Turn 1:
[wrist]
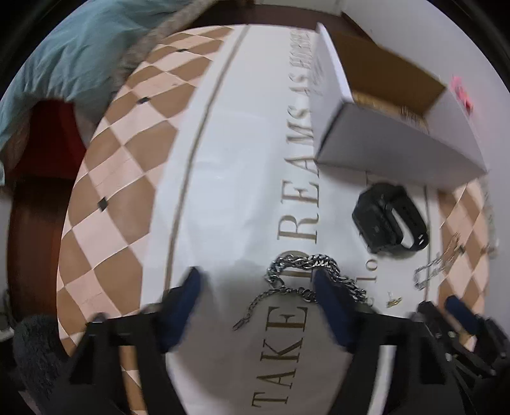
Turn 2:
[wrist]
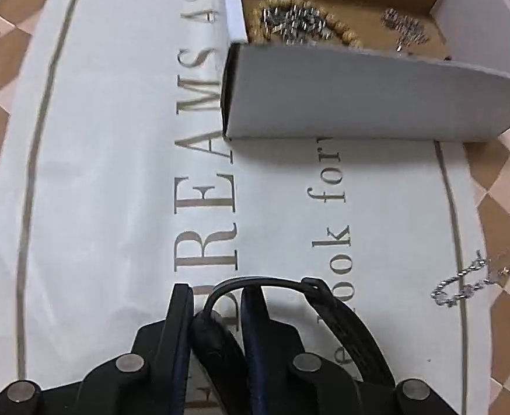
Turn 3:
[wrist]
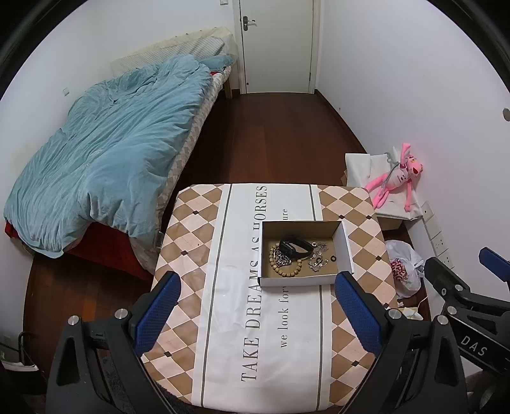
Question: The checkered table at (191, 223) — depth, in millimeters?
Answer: about 488 mm

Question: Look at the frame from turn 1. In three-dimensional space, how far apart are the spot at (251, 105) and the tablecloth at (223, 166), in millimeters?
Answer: about 70 mm

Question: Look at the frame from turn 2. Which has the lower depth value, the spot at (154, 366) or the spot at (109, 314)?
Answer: the spot at (154, 366)

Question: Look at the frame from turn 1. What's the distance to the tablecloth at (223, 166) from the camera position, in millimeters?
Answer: about 146 mm

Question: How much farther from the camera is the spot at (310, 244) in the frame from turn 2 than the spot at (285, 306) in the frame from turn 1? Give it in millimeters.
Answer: 43 mm

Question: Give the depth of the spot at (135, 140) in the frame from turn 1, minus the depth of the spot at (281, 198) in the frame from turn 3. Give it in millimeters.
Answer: -373 mm

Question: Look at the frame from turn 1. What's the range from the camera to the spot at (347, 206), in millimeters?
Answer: about 139 mm

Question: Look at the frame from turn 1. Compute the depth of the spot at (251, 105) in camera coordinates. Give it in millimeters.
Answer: about 161 mm

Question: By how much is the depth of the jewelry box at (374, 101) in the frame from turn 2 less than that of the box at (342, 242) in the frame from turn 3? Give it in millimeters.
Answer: 231 mm

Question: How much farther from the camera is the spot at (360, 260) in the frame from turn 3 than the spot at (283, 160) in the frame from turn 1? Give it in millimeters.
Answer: 262 mm

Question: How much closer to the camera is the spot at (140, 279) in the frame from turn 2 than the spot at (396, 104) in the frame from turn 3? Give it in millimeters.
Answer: 599 mm

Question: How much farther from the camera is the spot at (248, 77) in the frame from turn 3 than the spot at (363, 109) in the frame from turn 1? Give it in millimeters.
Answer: 1833 mm

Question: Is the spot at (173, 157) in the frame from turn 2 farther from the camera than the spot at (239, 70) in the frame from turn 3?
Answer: no

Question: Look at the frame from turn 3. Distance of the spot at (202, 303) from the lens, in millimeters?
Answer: about 370 mm

